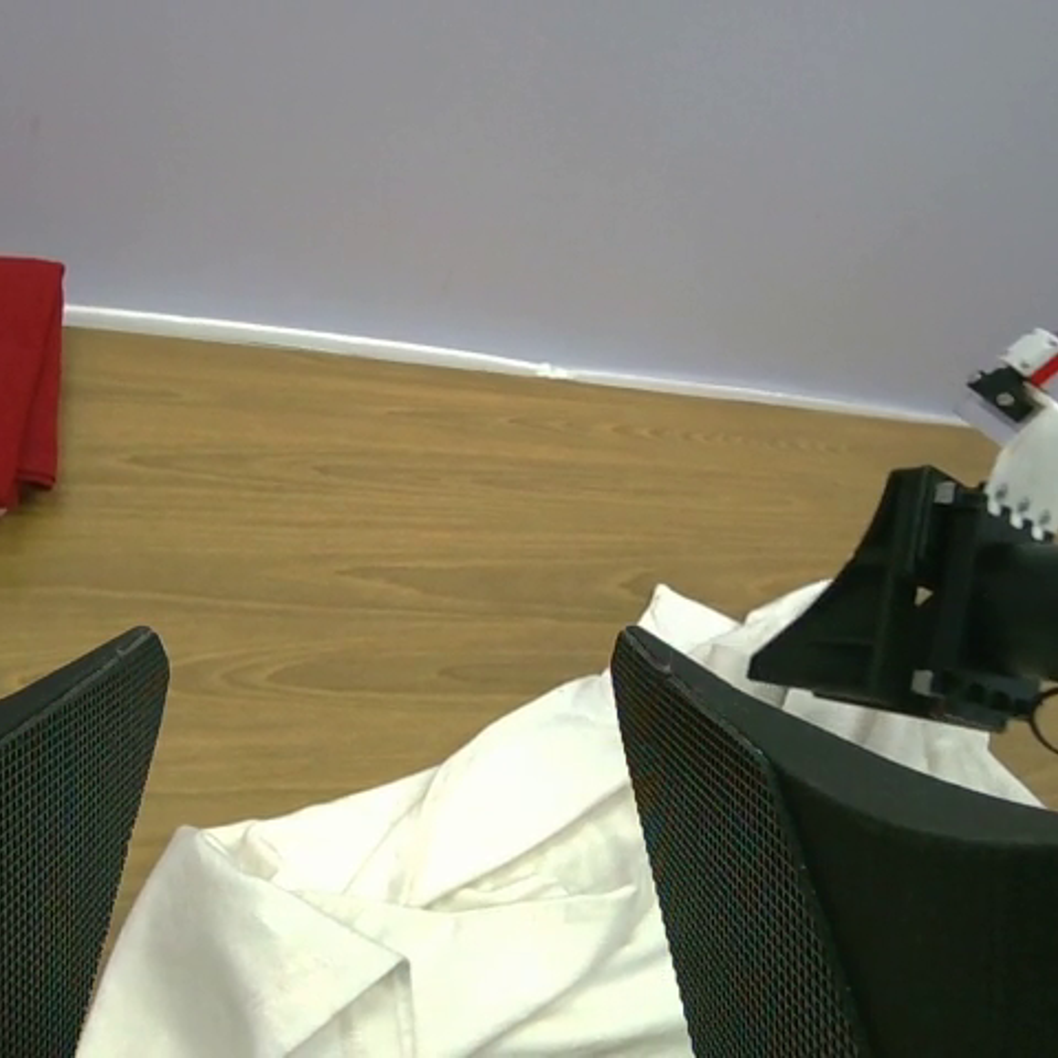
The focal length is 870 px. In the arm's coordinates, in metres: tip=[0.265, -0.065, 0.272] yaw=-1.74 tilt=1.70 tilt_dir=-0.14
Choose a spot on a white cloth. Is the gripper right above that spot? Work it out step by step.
White cloth: at (461, 909)
Where the gripper would land: (258, 1035)
Gap right in the image ≈ 0.087 m
Gap up in the image ≈ 0.074 m
Image right, in the arm's axes = (cos(yaw), sin(yaw)) = (cos(-1.74), sin(-1.74)) = (-0.168, -0.986)
Image up, in the arm's axes = (-sin(yaw), cos(yaw)) = (0.986, -0.168)
Move = gap right * image right + gap up * image up = 0.087 * (-0.168, -0.986) + 0.074 * (0.986, -0.168) = (0.058, -0.098) m
Goal = tip + move = (0.265, -0.065) + (0.058, -0.098) = (0.323, -0.163) m
Length of the move = sqrt(0.058^2 + (-0.098)^2) = 0.114 m
Lined up (within 0.02 m)? 0.114 >= 0.02, so no
